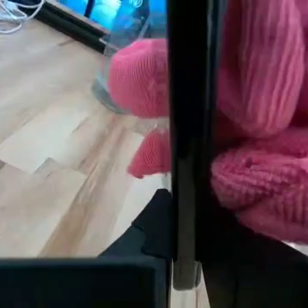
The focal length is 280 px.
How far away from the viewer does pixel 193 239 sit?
84 mm

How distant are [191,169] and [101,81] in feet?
1.392

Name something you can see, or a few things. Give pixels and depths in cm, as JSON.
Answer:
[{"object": "cloth", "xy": [286, 128], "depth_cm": 7.5}, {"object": "phone", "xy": [184, 120], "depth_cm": 6.7}]

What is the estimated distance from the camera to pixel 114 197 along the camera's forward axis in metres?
0.301

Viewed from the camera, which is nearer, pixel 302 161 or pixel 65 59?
pixel 302 161

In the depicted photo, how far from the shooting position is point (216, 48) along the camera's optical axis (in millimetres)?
61

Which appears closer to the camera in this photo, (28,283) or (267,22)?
(28,283)

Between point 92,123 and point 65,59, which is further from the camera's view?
point 65,59

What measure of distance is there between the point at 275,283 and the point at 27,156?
0.965 ft

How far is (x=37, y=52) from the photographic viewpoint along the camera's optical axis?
0.519 metres

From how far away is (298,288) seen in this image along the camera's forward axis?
4.0 cm

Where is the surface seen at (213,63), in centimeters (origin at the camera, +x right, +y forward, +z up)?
(1.3, 6.2, 2.0)

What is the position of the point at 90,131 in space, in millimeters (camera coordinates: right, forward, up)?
(-87, 383, 31)

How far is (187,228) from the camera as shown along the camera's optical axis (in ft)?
0.269

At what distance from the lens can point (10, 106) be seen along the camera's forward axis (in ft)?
1.159

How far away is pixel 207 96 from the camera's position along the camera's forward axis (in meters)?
0.065

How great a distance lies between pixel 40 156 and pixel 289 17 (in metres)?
0.288

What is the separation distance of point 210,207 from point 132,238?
0.025 metres
